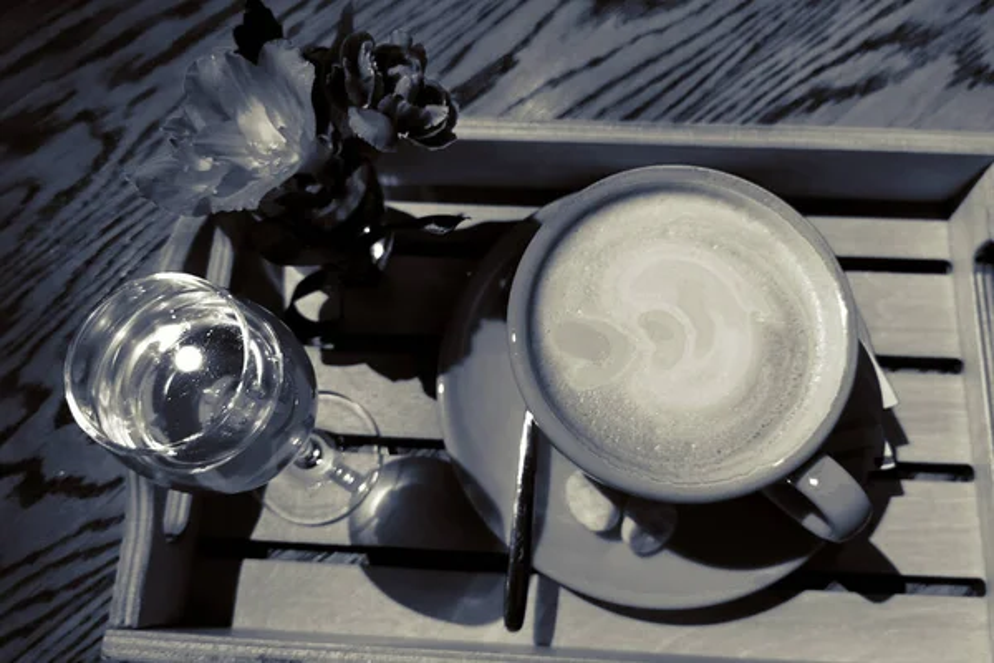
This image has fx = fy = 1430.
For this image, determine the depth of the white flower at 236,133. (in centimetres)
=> 43
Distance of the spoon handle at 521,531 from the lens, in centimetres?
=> 47
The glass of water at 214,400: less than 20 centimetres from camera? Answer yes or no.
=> No.
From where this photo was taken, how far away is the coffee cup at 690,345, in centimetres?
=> 46
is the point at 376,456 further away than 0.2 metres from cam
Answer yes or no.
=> Yes.
